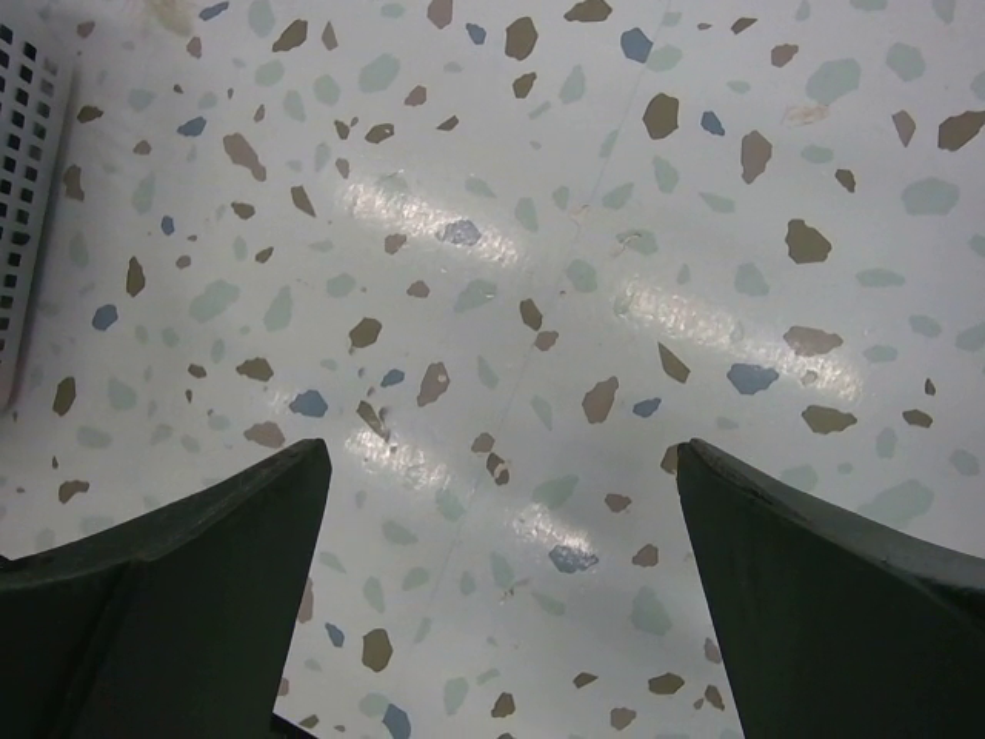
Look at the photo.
How far should the hand move laterally to line up with the white basket @ 36,76, in inches? 8.5 to the left
Tell me whether the jaws would still fall short of the white basket @ 36,76 once pushed 3 in along their axis. Yes or no? yes
